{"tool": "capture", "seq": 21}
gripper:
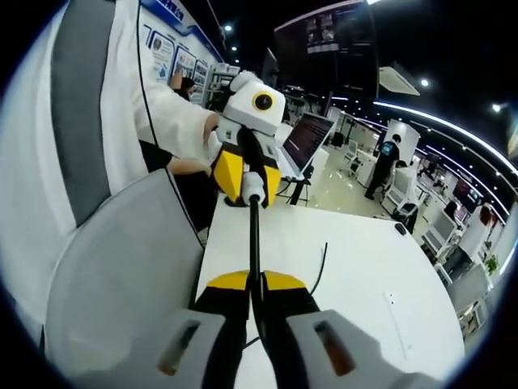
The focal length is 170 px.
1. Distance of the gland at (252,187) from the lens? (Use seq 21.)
about 14.4 centimetres
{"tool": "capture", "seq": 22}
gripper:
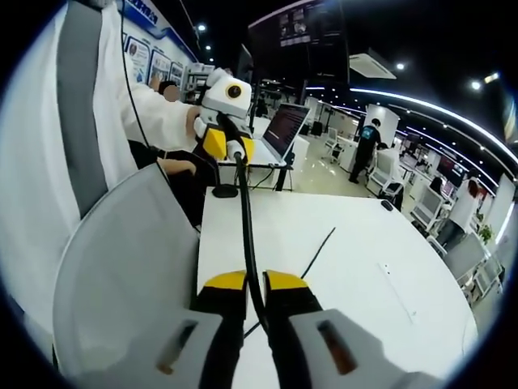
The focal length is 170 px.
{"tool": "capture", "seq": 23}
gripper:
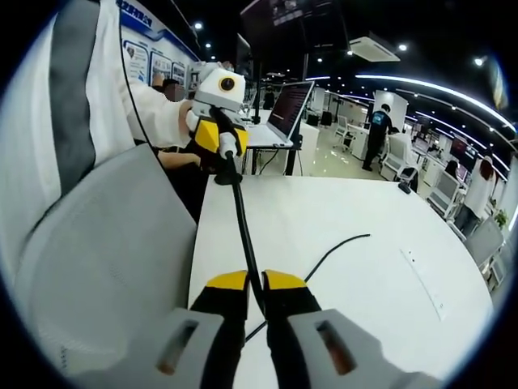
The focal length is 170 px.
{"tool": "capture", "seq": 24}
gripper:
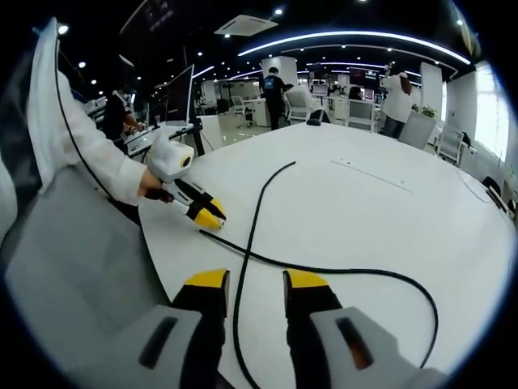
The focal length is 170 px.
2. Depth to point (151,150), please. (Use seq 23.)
about 29.4 centimetres
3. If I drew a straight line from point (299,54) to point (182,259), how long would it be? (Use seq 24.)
about 710.9 centimetres
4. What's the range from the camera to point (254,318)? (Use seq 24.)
about 17.7 centimetres
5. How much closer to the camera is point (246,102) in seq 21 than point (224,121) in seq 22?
5.7 centimetres
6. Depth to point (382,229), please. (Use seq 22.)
about 65.5 centimetres
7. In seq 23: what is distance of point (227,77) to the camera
about 21.8 centimetres
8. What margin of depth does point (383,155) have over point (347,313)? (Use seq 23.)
about 241.4 centimetres
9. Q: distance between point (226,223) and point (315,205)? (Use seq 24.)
about 19.2 centimetres
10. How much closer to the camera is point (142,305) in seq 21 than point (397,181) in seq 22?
181.3 centimetres
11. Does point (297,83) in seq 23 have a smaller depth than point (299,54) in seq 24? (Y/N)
Y
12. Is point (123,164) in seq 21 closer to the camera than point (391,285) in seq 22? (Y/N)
Y
